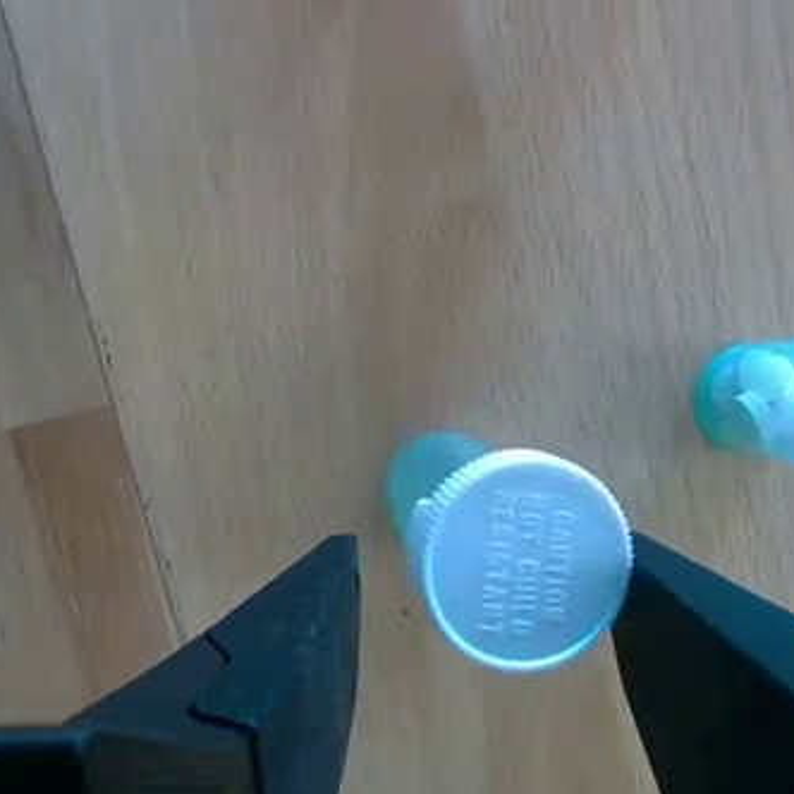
Q1. Give me the width of the white cap near (520, 529), please.
A1. 2.5cm

Q2. What's the depth to the white cap near (520, 529)?
A. 9.1cm B. 18.9cm C. 6.3cm D. 13.1cm
A2. A

